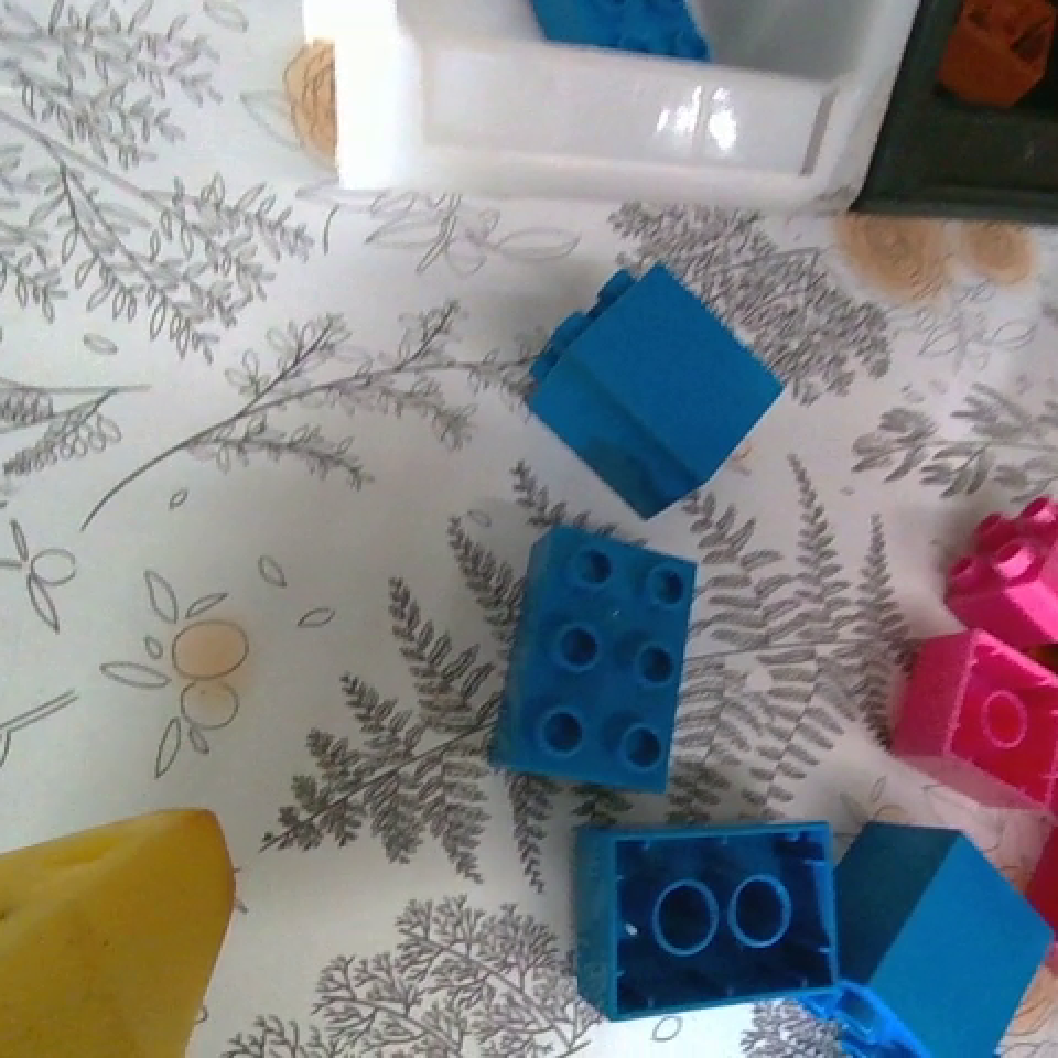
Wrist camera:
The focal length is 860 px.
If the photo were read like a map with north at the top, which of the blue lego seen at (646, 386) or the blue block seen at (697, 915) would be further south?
the blue block

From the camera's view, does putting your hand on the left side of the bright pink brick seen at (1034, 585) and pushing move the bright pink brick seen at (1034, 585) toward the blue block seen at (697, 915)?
no

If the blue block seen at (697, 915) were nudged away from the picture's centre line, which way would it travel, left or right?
right

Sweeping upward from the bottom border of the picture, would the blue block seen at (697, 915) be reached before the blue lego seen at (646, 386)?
yes

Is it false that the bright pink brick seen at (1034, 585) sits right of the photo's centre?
no

